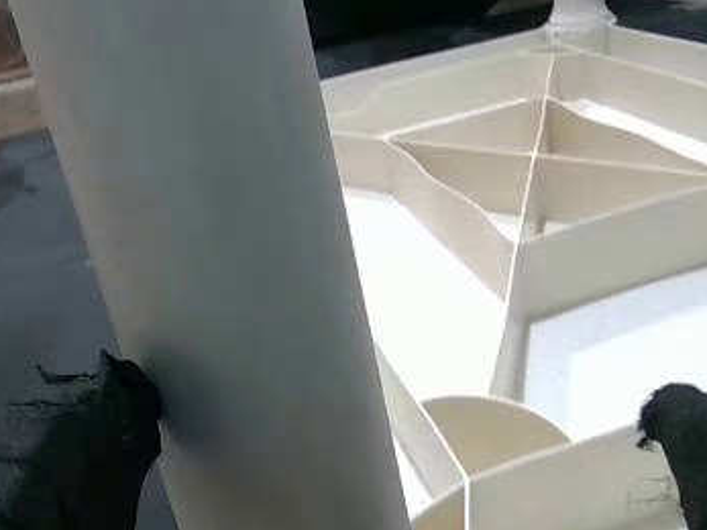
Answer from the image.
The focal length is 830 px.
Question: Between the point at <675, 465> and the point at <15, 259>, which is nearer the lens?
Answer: the point at <675, 465>

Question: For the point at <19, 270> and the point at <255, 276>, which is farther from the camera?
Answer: the point at <19, 270>

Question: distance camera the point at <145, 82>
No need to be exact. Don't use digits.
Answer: three inches

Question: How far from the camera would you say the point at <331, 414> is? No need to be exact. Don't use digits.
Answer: four inches

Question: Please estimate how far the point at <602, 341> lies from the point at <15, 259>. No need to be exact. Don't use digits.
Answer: fourteen inches

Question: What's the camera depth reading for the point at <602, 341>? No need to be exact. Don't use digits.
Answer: thirteen inches

